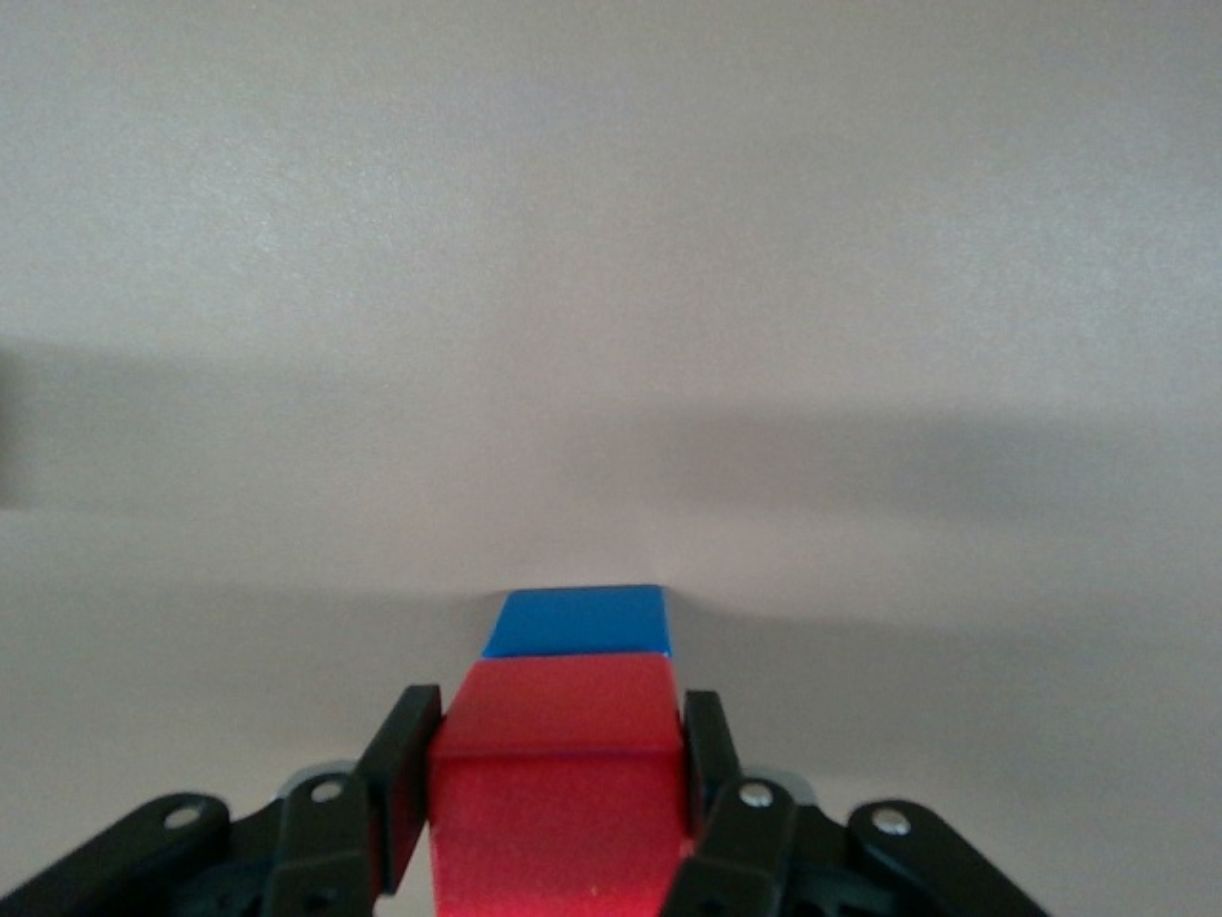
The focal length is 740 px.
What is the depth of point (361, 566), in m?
0.234
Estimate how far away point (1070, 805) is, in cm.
24.5
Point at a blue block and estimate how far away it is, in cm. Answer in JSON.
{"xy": [579, 623], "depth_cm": 21.3}
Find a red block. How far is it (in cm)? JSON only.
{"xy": [554, 788], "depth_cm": 14.1}
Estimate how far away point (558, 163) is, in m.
0.212
